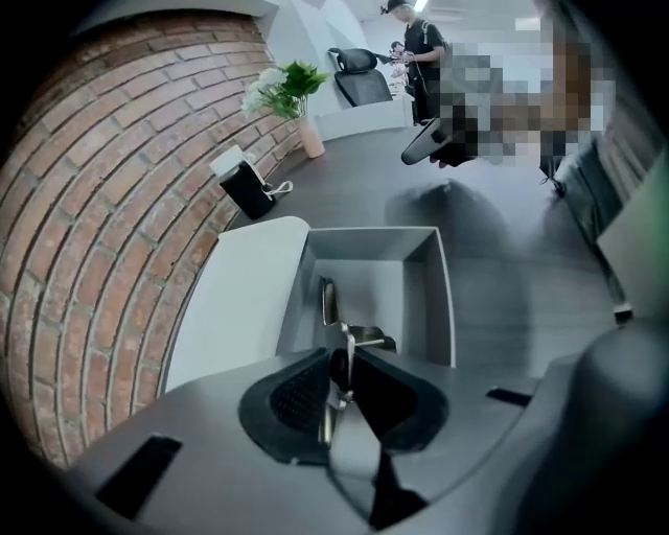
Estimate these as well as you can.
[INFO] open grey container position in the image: [444, 303]
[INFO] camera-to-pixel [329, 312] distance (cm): 16.6
